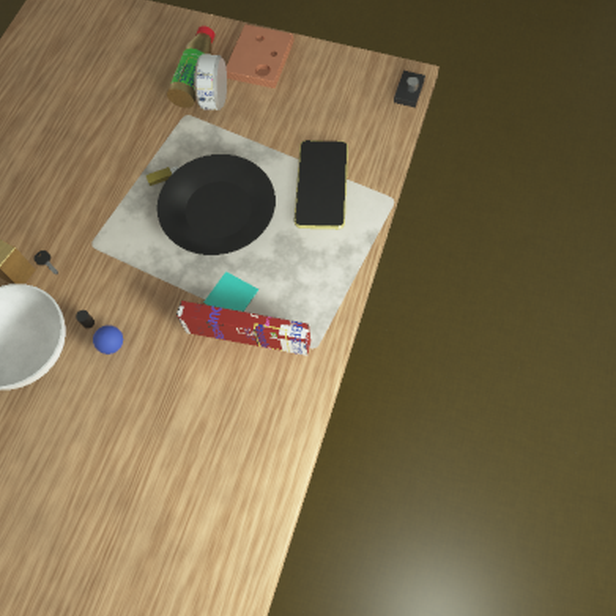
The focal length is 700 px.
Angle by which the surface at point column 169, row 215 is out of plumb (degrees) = 61
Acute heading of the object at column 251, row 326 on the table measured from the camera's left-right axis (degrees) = 12
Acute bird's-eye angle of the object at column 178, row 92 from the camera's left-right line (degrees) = 77
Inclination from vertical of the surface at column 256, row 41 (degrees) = 88
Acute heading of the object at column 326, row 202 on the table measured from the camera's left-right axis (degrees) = 87
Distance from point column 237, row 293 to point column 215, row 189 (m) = 0.182
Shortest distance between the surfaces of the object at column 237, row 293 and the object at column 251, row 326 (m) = 0.009
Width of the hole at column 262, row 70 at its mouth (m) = 0.026
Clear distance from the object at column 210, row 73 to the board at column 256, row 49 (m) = 0.011
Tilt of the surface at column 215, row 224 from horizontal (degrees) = 0
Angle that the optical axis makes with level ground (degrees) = 67
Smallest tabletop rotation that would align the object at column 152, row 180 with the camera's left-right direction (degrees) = 23
